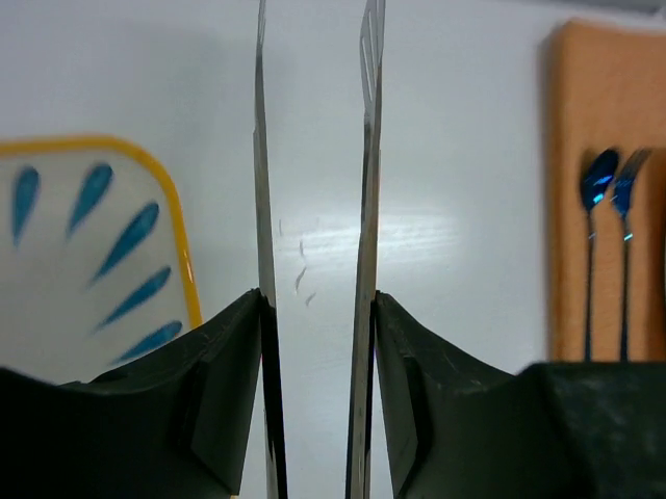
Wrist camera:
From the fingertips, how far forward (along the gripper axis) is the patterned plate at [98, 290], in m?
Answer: 0.057 metres
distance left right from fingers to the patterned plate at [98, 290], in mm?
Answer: Left 136 millimetres
